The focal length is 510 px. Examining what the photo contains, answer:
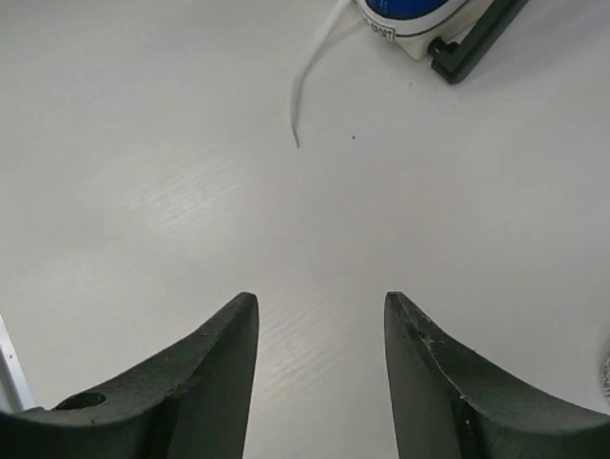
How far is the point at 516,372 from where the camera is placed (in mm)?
327

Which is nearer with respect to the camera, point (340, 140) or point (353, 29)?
point (340, 140)

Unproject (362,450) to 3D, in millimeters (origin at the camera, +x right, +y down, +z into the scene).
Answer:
(37, 142, 324)

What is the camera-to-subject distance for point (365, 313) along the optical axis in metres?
0.351

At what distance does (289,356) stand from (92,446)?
311 mm

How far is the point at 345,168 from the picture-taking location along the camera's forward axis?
1.269ft

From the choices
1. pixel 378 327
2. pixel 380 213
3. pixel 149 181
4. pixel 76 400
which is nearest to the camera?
pixel 76 400

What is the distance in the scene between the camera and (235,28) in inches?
17.27

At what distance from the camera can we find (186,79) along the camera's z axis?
0.428 metres

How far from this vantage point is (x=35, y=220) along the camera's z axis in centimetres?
40.4

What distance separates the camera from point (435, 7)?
0.357 metres

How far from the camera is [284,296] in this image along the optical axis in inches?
14.25

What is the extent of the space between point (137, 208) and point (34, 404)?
0.154 meters

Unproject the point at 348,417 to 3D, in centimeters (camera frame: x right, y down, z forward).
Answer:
(2.8, 12.3, 33.2)

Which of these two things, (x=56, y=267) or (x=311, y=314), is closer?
(x=311, y=314)

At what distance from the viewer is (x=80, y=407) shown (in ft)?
0.239

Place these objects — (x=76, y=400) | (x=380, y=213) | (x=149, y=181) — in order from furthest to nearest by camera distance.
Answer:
1. (x=149, y=181)
2. (x=380, y=213)
3. (x=76, y=400)

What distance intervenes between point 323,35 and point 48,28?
24.5cm

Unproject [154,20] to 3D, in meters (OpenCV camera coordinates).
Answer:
(-0.129, -0.181, 0.451)

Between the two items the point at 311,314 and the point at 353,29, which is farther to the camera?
the point at 353,29

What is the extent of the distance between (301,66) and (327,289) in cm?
18.6

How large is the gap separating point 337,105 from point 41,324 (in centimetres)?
27.5

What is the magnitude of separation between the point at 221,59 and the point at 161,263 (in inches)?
6.96
